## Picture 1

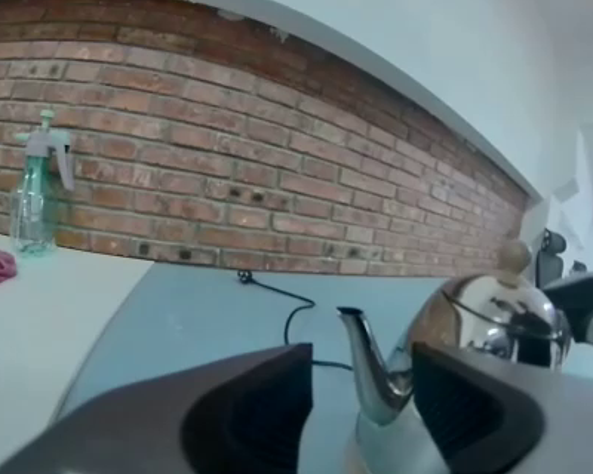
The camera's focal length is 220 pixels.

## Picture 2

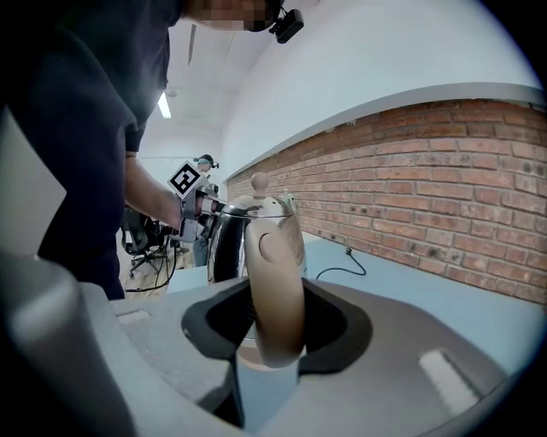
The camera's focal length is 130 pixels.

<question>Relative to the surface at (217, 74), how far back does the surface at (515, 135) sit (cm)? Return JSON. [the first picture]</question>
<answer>{"value_cm": 20.6}</answer>
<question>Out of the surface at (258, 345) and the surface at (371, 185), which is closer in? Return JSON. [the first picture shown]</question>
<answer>{"value": "surface at (258, 345)"}</answer>
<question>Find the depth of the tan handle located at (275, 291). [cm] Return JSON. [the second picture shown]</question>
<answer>{"value_cm": 8.1}</answer>
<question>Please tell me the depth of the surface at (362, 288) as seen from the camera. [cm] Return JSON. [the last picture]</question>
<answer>{"value_cm": 32.3}</answer>
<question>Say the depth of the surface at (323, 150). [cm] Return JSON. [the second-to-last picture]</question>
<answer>{"value_cm": 61.8}</answer>
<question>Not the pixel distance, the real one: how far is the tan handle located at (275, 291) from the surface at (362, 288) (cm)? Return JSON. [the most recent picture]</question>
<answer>{"value_cm": 39.4}</answer>
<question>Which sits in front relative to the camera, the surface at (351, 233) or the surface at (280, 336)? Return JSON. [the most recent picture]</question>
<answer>{"value": "surface at (280, 336)"}</answer>
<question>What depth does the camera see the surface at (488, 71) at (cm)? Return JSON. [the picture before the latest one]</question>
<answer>{"value_cm": 57.9}</answer>
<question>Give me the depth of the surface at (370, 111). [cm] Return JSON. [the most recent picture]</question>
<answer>{"value_cm": 38.1}</answer>
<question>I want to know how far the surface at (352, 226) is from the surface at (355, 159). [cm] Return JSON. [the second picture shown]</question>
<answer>{"value_cm": 33.6}</answer>
